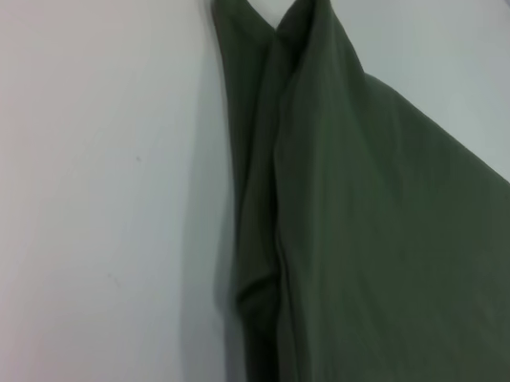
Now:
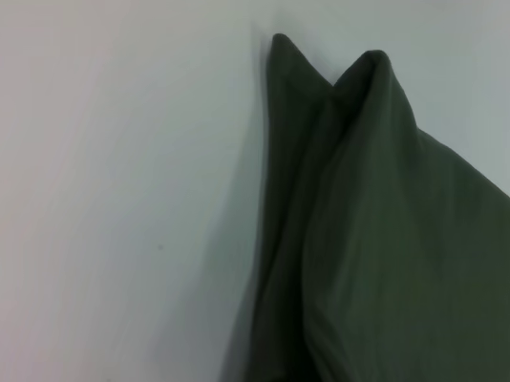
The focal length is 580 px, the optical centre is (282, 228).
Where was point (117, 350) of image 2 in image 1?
[112, 249]
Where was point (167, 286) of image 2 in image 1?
[150, 195]
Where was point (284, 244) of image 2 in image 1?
[254, 161]
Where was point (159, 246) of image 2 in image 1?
[137, 159]
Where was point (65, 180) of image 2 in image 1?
[38, 91]
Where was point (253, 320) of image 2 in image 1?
[235, 232]
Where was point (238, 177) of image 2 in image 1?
[201, 104]
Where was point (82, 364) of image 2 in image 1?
[80, 258]
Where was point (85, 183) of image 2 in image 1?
[58, 96]
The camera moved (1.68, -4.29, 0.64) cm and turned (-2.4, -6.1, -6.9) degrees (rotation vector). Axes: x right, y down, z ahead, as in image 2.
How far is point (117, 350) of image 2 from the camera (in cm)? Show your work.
In image 1: (112, 249)
Lens distortion: small
With the camera's turn undone = (112, 249) rotated by (2.4, 6.1, 6.9) degrees = (177, 208)
Parallax in y = 208 - 350 = -142 px
Pixels from centre = 208 - 228 = -20 px
Depth = (focal length * move down - pixels from centre * move ahead) / parallax = (580 * (-4.29) - (-20) * 0.64) / (-142) = (-2488.2 - (-12.8)) / (-142) = -2475.4 / (-142) = 17.4 cm
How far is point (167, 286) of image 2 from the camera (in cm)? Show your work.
In image 1: (150, 195)
Lens distortion: small
With the camera's turn undone = (150, 195) rotated by (2.4, 6.1, 6.9) degrees = (219, 160)
Parallax in y = 160 - 286 = -126 px
Pixels from centre = 160 - 228 = -68 px
Depth = (focal length * move down - pixels from centre * move ahead) / parallax = (580 * (-4.29) - (-68) * 0.64) / (-126) = (-2488.2 - (-43.52)) / (-126) = -2444.68 / (-126) = 19.4 cm
